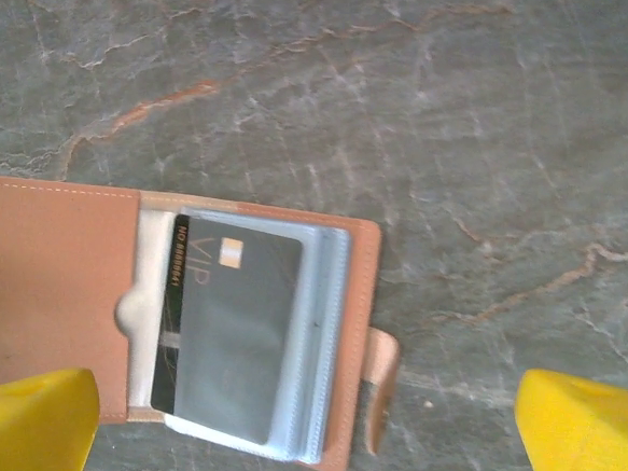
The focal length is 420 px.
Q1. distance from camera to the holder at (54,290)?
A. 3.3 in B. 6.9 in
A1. B

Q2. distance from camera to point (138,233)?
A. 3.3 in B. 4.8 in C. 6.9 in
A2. C

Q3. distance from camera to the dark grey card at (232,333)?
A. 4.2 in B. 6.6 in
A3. B

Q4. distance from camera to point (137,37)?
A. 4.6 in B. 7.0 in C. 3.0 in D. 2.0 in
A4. B

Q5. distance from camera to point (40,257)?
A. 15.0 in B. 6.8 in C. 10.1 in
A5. B

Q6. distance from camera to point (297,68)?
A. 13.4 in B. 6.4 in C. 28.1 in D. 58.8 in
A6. B

